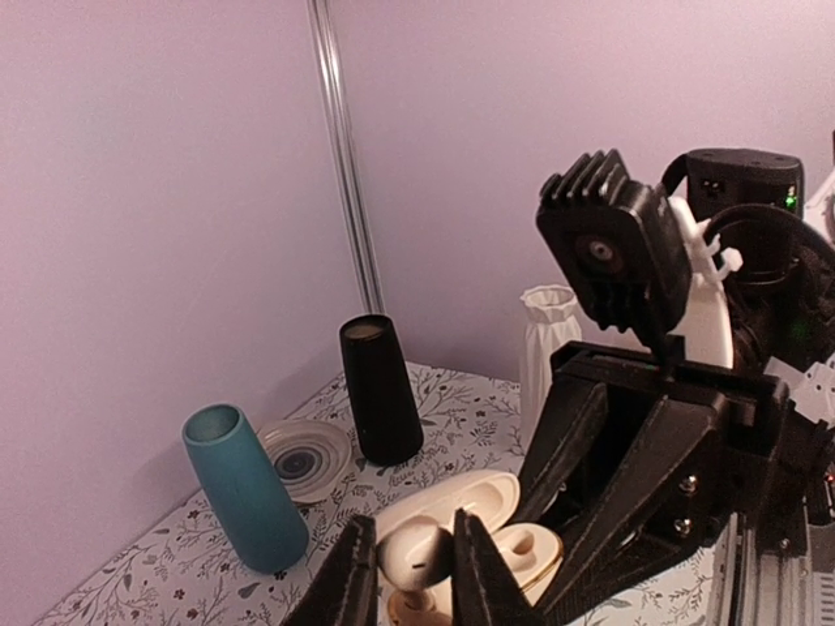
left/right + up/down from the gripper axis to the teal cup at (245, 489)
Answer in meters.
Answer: Shift 0.175 meters left and 0.261 meters down.
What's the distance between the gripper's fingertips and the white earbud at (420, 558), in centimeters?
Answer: Close to 0.7 centimeters.
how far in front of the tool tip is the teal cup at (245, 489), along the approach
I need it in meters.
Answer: 0.229 meters more.
